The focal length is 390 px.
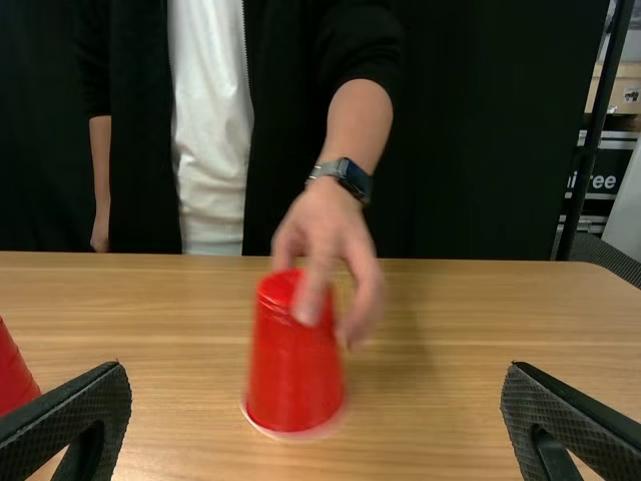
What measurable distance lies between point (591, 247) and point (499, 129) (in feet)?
4.674

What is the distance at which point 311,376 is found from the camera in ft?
0.963

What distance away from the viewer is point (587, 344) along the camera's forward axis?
0.431 metres

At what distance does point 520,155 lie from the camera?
31.91 inches

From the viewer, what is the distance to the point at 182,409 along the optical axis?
0.339 m

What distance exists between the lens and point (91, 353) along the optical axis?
16.04 inches

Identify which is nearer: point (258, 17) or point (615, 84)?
point (258, 17)

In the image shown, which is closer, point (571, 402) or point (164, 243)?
point (571, 402)

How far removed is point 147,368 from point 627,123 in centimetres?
255.2

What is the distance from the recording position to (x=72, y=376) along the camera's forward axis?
374mm

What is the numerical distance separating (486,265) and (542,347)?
8.43 inches

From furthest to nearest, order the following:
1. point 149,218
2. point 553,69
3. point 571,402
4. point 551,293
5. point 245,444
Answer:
1. point 553,69
2. point 149,218
3. point 551,293
4. point 245,444
5. point 571,402

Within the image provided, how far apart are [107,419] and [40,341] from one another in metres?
0.433

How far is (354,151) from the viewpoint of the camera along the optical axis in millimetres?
403

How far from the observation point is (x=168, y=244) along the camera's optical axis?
693 mm

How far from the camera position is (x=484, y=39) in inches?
28.75

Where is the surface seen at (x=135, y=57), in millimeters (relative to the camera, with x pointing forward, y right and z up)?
(580, -269, 279)

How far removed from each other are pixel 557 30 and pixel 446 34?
0.708 feet

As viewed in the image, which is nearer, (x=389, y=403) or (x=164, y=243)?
(x=389, y=403)

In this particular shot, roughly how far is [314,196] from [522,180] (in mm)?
667

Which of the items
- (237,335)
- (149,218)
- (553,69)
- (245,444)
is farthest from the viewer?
(553,69)

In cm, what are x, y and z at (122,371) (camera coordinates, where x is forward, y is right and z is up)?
(9.4, -4.7, -3.2)

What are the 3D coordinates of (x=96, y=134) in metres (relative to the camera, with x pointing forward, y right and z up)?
(0.676, -0.381, 0.189)
